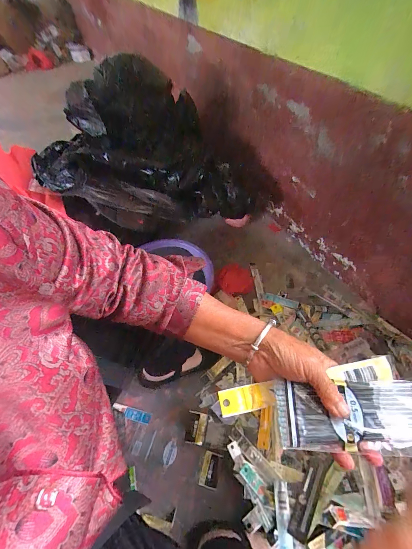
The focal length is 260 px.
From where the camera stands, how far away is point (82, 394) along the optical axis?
7.74 inches

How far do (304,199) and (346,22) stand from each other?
48.5 cm

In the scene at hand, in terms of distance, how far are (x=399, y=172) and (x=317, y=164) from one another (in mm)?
222

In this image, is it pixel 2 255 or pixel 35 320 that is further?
pixel 35 320

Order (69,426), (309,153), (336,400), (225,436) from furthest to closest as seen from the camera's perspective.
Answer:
(309,153) → (225,436) → (336,400) → (69,426)

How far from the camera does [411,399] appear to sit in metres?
0.25

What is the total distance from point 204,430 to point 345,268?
629 mm

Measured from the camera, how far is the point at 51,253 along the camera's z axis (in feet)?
0.75

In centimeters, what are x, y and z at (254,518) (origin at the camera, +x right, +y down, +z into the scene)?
(9.3, 46.8, 50.7)

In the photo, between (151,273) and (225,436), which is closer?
(151,273)

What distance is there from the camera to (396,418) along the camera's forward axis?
9.70 inches

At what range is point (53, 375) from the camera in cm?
17.5

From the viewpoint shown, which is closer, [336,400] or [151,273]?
[336,400]

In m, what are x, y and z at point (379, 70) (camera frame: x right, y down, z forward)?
(0.458, -0.539, 0.701)

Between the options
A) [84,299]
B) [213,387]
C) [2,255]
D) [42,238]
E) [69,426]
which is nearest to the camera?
[2,255]

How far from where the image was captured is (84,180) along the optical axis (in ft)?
2.44

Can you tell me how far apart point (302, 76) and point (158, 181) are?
0.46 m

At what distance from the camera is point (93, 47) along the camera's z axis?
6.113 ft

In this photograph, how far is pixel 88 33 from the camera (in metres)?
1.82

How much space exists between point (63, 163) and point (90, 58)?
6.414 feet

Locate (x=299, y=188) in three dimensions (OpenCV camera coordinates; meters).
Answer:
(0.319, -0.291, 0.901)

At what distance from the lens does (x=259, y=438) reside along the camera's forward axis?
1.980ft

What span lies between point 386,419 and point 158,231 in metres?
0.70
